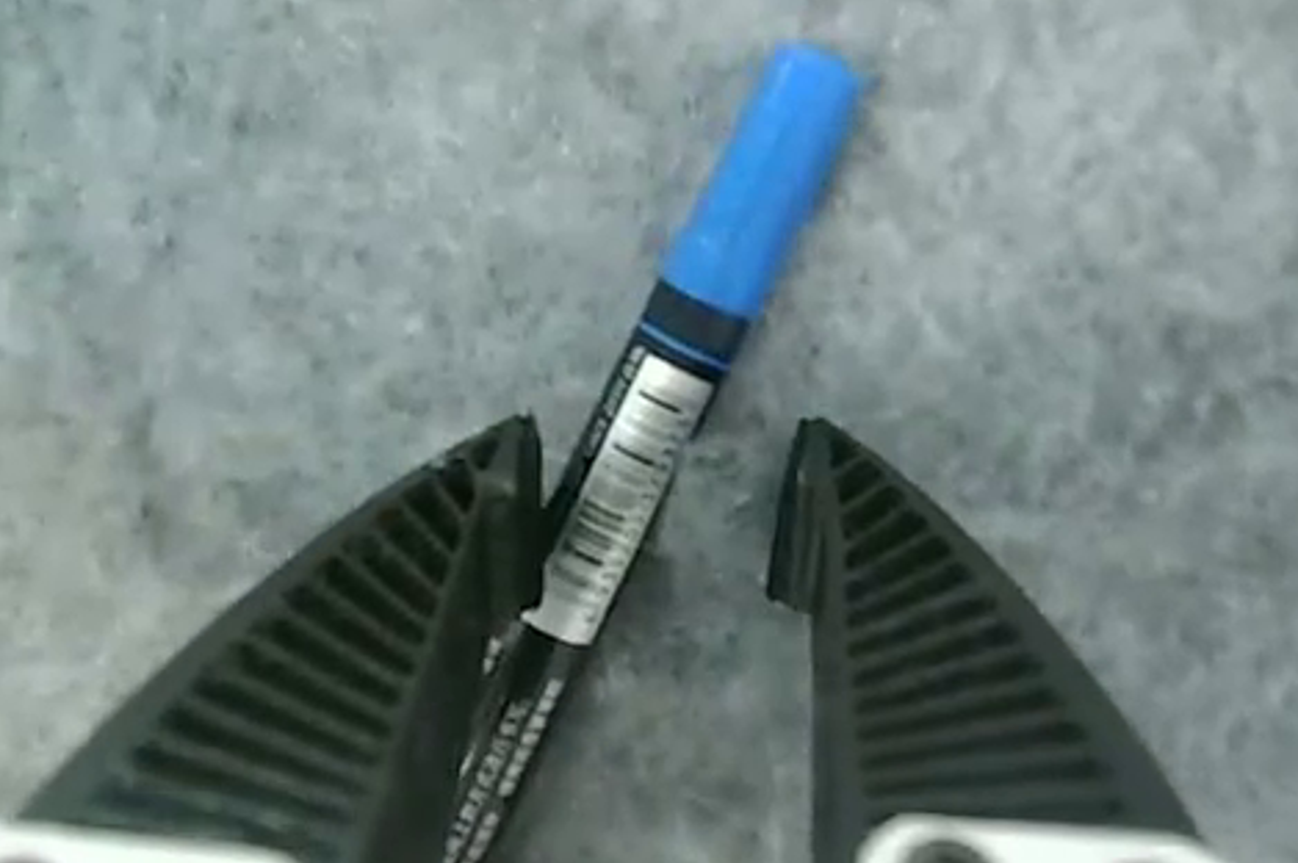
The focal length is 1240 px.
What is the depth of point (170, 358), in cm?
13.1
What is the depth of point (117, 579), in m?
0.133
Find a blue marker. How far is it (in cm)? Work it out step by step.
Location: (756, 186)
Opposite edges: (574, 457), (663, 502)
Size in pixels = √((663 − 574)² + (502 − 457)²) = 100 px
Real size ≈ 1.0 cm
Depth = focal length × real size / size in pixels = 1240 × 1.0 / 100 = 12.4 cm
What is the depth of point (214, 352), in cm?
13.1
